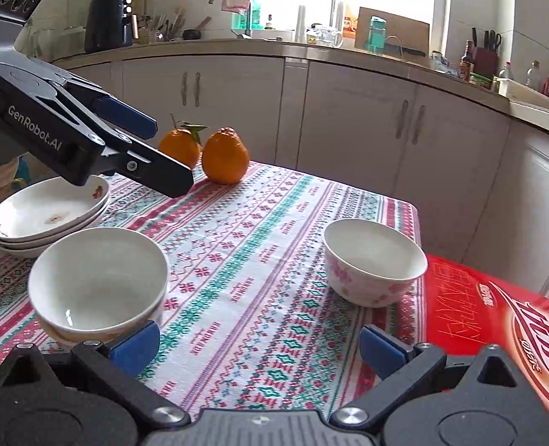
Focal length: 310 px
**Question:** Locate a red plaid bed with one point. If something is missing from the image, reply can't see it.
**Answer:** can't see it

